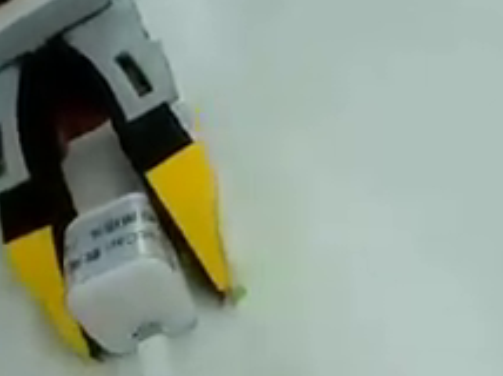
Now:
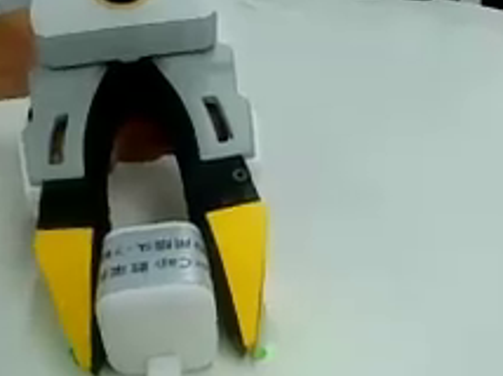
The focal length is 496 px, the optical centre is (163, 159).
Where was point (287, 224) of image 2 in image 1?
[243, 152]
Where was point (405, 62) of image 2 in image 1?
out of view
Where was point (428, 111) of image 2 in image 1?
out of view
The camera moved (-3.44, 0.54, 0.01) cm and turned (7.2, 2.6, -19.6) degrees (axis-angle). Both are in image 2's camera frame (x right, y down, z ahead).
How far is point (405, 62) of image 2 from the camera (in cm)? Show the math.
Match in image 1: out of view, so can't triangulate
Depth by eye ~ 51.8 cm
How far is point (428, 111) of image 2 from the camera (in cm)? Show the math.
Match in image 1: out of view, so can't triangulate
Depth by eye ~ 35.7 cm
